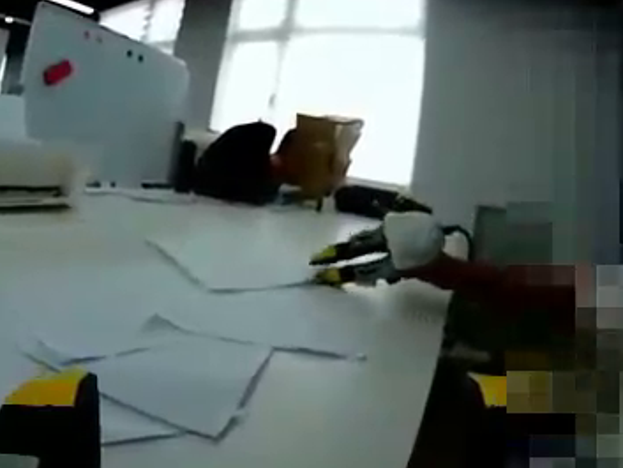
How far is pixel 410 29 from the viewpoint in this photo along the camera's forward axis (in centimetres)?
241.5

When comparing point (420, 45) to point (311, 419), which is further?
point (420, 45)

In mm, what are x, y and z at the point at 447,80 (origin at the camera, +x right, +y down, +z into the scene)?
(975, -1044, 2318)

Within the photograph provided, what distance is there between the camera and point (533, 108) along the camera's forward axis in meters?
2.06

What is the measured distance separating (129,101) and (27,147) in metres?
0.79

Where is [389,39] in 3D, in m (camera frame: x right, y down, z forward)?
(0.621, -1.442, 2.491)

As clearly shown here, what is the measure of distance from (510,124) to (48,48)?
253.1 centimetres

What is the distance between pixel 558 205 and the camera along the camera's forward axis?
6.570 feet

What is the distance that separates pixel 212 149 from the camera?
161.9cm

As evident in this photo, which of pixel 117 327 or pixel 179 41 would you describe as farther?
pixel 179 41

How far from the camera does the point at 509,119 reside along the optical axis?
7.018 feet

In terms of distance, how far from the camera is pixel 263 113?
292.7cm

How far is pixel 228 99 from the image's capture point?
3070 millimetres

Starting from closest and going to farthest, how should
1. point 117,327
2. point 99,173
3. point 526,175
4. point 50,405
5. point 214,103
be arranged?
point 50,405, point 117,327, point 99,173, point 526,175, point 214,103

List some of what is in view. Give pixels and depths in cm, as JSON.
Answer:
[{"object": "cardboard box", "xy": [318, 154], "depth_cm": 179.8}, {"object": "white printer-like box", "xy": [9, 168], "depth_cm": 62.4}, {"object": "whiteboard", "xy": [97, 98], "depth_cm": 116.4}, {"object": "dark chair", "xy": [235, 163], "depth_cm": 159.8}]

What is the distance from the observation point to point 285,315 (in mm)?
410

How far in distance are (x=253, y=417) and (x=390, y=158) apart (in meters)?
2.46

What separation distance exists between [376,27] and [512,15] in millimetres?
1085
